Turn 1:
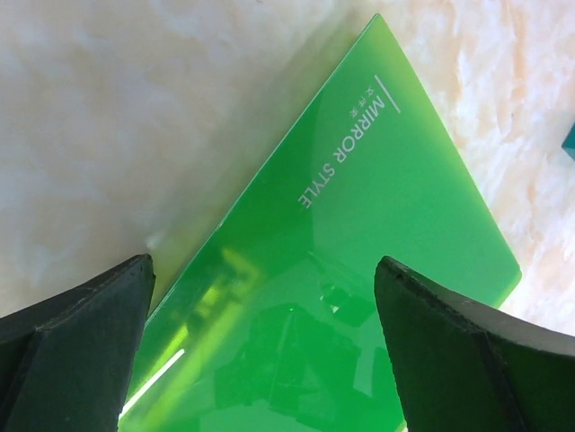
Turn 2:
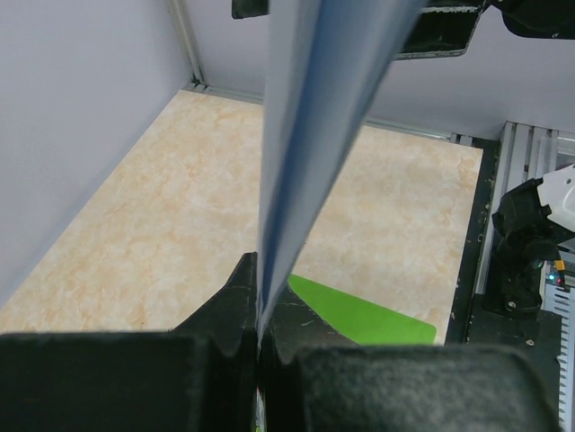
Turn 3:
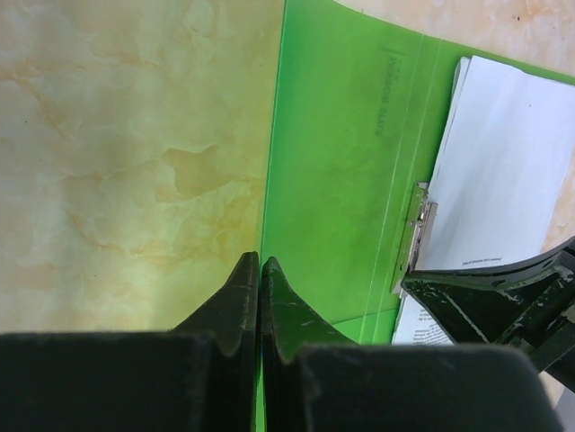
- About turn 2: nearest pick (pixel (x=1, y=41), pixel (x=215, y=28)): pixel (x=1, y=41)
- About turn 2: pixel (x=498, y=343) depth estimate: 22.1 in
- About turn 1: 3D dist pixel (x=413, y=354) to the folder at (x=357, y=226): 3.6 in
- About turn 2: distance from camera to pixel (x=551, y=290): 23.7 in
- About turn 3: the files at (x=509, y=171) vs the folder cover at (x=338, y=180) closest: the folder cover
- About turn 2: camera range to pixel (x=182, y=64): 37.9 in
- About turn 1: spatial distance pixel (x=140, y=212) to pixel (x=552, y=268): 13.3 in
